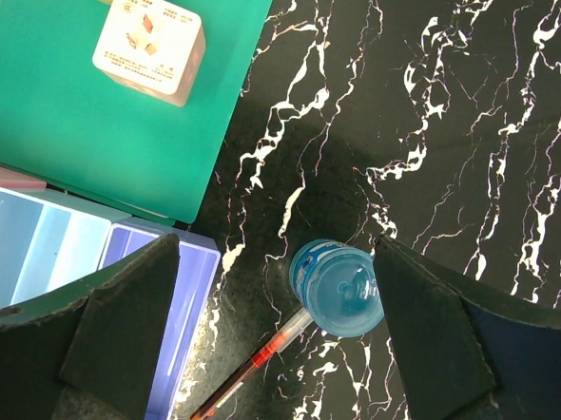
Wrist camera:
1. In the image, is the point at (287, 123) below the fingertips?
No.
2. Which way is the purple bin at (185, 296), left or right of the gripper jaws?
Left!
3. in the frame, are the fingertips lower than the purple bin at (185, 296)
No.
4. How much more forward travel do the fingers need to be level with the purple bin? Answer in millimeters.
The purple bin: 58mm.
